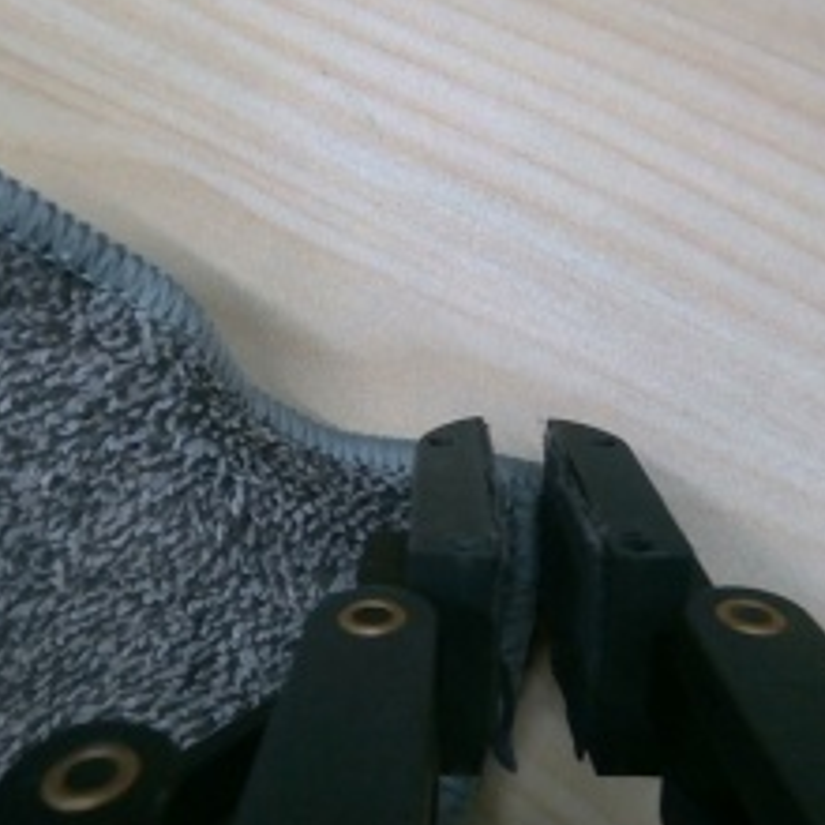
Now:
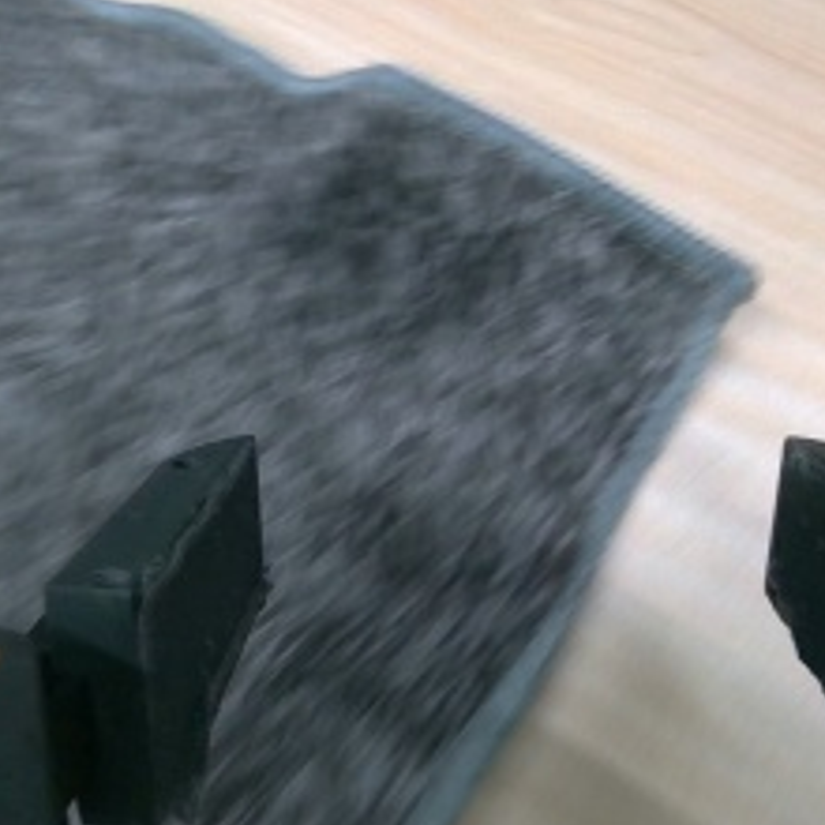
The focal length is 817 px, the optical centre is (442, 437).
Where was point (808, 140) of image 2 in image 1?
out of view
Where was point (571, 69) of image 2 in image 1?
out of view
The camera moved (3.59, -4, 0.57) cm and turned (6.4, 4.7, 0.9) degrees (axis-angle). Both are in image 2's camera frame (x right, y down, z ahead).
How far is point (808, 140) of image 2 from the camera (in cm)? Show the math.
Match in image 1: out of view, so can't triangulate
Estimated depth ≈ 16.4 cm
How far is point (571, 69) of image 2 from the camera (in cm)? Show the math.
Match in image 1: out of view, so can't triangulate
Estimated depth ≈ 17.2 cm
